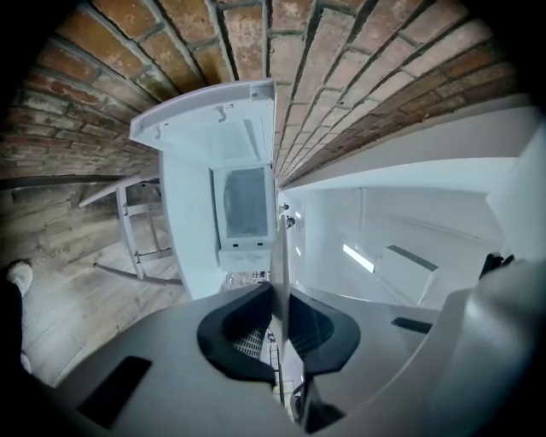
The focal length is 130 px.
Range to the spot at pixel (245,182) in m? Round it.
0.49 m
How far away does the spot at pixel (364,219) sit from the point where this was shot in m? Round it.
2.32 m
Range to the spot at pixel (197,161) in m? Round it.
0.35 m
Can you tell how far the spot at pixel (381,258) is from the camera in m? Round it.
1.86 m
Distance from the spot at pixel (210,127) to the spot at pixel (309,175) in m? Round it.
1.28 m
